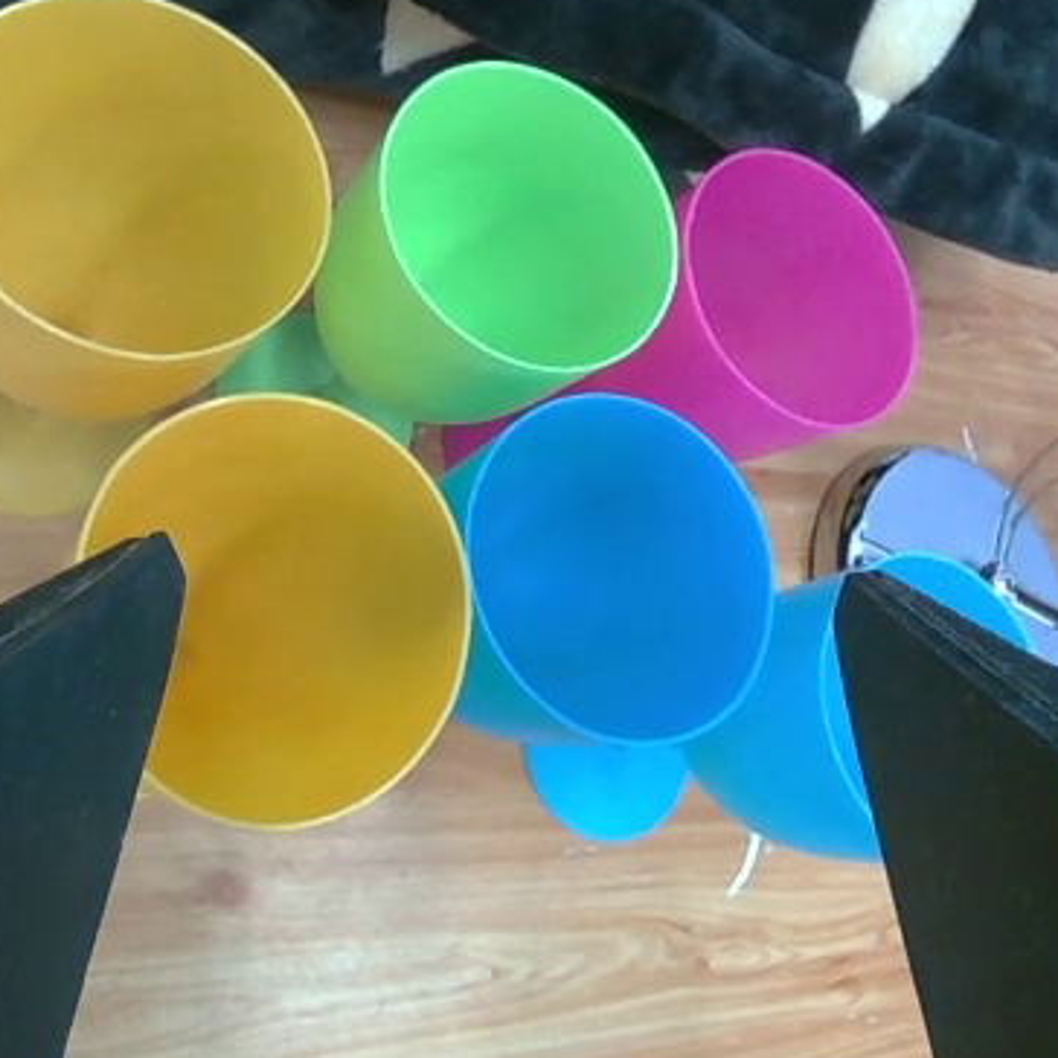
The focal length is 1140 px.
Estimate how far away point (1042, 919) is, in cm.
8.9
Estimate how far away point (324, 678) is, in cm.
27.3
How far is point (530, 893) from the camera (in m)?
0.40
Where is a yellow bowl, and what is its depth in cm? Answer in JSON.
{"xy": [326, 623], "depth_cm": 28.2}
